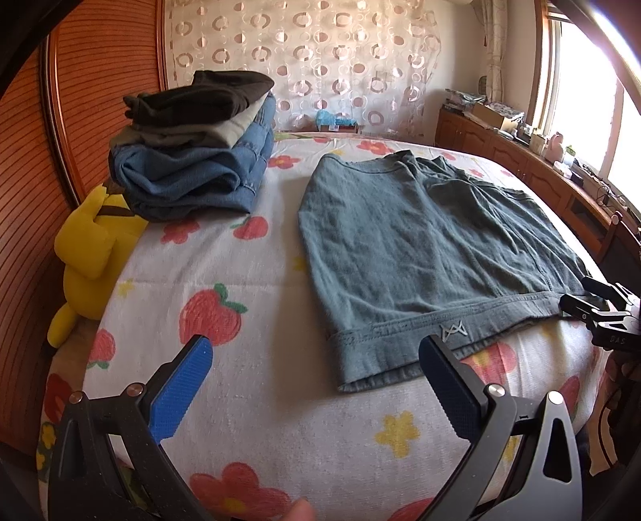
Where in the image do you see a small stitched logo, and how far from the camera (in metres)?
(453, 329), 0.141 metres

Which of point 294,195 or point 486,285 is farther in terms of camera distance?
point 294,195

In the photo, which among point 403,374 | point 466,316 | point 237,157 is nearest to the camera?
point 403,374

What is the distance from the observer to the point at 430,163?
0.326 metres

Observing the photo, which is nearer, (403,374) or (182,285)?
(403,374)

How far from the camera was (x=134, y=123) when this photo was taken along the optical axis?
16.6 centimetres

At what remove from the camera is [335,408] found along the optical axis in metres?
0.115

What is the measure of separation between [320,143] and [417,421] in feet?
1.346

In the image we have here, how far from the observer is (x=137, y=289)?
16.1cm

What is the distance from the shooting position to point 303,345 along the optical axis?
5.57 inches

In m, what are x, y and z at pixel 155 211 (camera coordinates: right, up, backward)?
(-0.158, 0.060, -0.205)

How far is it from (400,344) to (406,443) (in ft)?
0.189

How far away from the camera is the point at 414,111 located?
1690mm

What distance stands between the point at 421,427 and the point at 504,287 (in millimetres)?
144

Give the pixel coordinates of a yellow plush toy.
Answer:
[90,249]

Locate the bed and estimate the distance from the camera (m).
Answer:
(248, 405), 0.114 m

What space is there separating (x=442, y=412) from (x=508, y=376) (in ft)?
0.206

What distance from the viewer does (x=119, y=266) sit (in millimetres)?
318

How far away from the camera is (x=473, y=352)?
0.134 metres

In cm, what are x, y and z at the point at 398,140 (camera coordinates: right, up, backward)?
(73.5, 114.7, -188.0)
